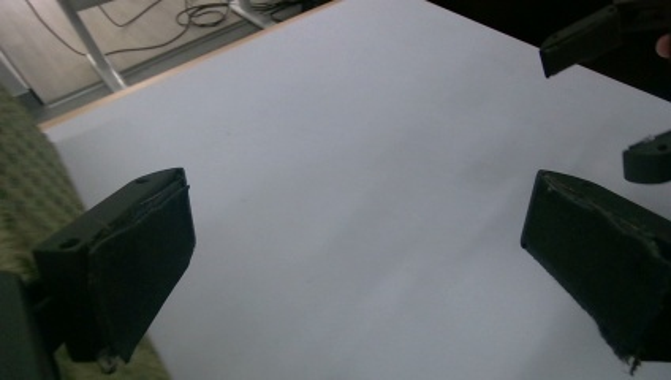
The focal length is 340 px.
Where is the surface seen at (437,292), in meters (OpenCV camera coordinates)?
(0.069, 0.069, 0.232)

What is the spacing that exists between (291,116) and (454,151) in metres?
0.160

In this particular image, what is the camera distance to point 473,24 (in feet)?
1.478

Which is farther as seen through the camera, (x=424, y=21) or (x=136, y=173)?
(x=424, y=21)

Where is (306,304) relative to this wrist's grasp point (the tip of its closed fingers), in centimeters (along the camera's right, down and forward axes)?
(-2.9, 7.4, 11.6)

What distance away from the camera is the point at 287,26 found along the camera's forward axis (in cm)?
45.1

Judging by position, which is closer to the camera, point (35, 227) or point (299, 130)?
point (35, 227)

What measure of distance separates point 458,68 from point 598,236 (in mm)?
364

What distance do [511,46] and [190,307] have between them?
445 mm

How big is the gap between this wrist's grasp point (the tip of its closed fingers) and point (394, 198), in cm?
17.3

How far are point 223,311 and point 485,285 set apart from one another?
0.580 ft

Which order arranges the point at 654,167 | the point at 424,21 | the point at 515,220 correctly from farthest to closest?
1. the point at 424,21
2. the point at 515,220
3. the point at 654,167

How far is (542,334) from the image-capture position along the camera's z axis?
8.44 inches

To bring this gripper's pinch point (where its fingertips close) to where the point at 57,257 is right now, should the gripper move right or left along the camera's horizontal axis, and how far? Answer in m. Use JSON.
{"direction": "left", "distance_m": 0.055}

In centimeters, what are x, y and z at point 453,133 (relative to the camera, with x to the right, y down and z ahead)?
(11.1, -5.3, 32.4)

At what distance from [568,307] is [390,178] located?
0.155 meters

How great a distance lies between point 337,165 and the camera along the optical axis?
0.302m

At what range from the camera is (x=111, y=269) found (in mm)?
61

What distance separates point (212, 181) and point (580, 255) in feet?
0.892

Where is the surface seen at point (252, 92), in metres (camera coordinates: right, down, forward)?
(-0.089, -0.105, 0.367)

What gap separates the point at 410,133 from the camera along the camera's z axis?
32.4 cm

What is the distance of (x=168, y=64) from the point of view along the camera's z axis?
1553 mm

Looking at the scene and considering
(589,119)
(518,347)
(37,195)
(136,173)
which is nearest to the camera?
(37,195)

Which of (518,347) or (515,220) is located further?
(515,220)

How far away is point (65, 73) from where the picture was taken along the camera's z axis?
1488 millimetres

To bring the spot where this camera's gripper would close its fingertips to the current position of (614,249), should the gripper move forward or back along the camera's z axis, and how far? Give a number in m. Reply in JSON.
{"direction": "back", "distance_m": 0.048}

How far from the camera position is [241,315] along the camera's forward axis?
22.3 cm
